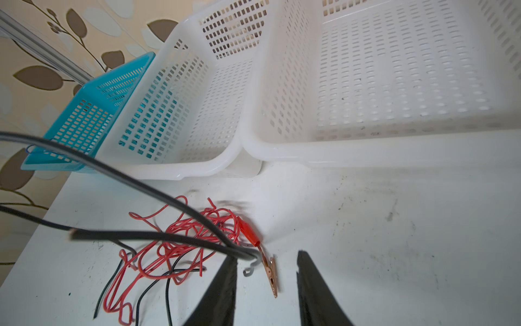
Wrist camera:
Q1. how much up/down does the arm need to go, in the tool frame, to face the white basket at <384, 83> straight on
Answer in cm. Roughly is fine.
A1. up by 6 centimeters

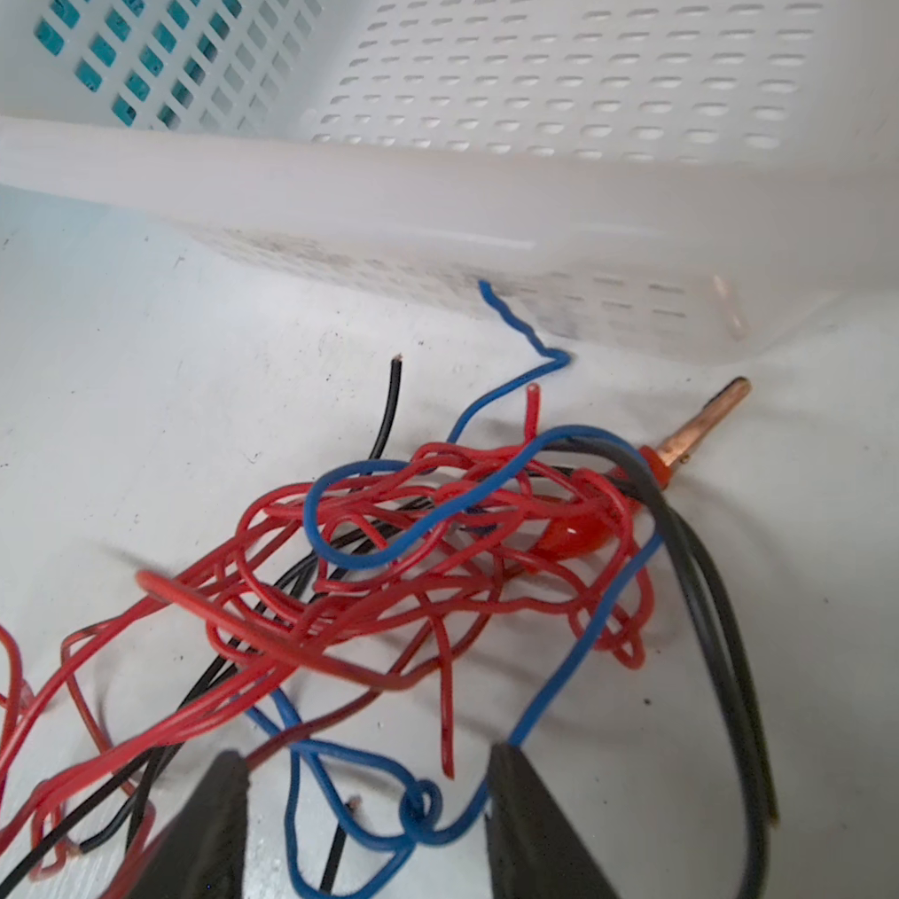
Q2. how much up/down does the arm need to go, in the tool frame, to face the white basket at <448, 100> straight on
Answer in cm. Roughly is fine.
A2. up by 9 centimeters

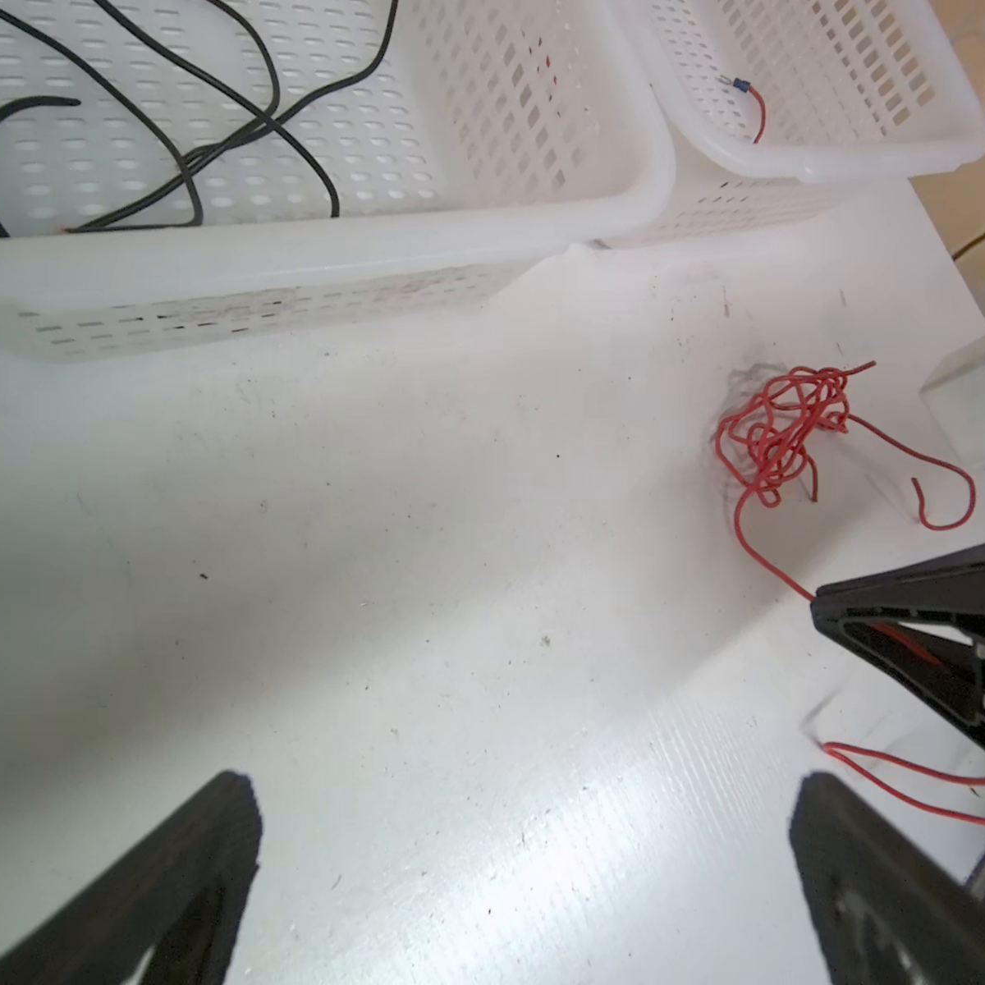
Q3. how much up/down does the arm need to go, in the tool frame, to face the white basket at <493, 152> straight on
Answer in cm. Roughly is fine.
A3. up by 11 centimeters

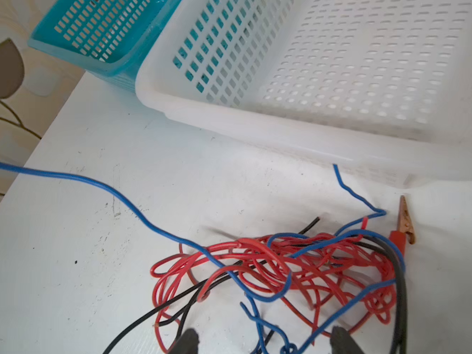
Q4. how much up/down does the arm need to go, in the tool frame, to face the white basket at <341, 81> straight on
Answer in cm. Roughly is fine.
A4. up by 8 centimeters

